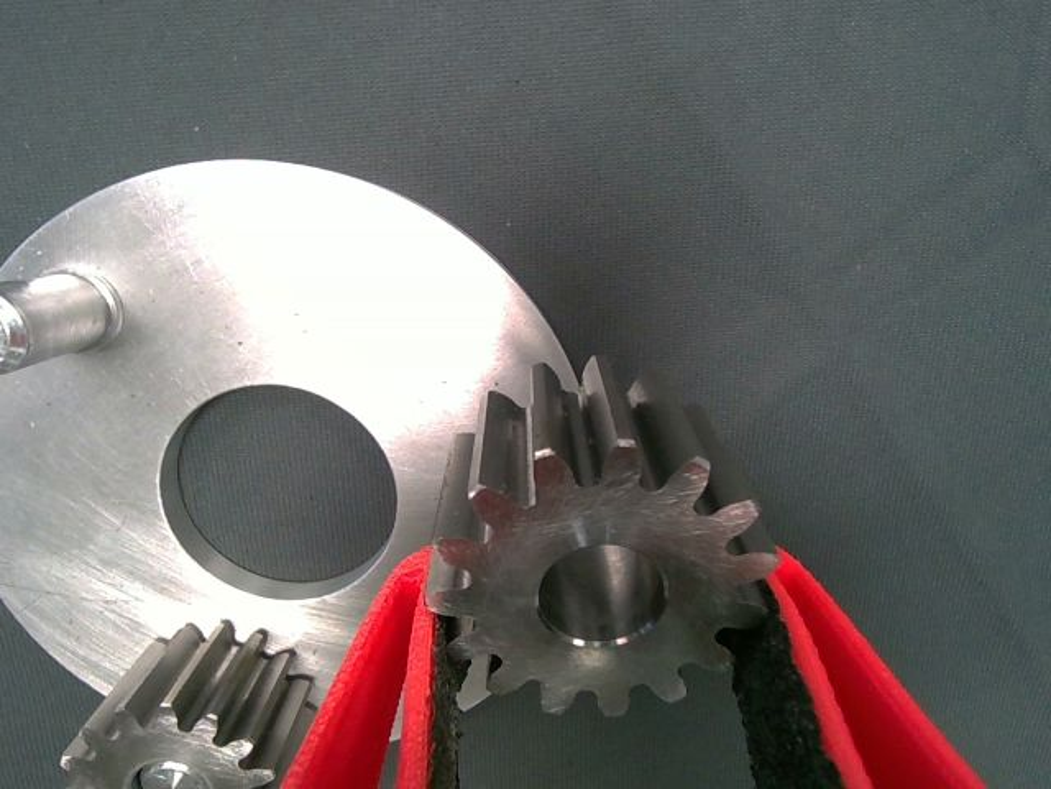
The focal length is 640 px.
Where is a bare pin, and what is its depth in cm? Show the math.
Pixel: (58, 313)
Edge pixels: (48, 274), (64, 354)
Size in the image = √((64 − 48)² + (354 − 274)²) = 82 px
Real size ≈ 1.4 cm
Depth = focal length × real size / size in the image = 640 × 1.4 / 82 = 10.9 cm
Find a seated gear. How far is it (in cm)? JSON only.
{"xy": [189, 725], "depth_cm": 12.1}
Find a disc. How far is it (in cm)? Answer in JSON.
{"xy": [247, 296], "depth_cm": 12.1}
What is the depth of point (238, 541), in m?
0.144
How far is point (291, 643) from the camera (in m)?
0.145
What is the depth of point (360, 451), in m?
0.138
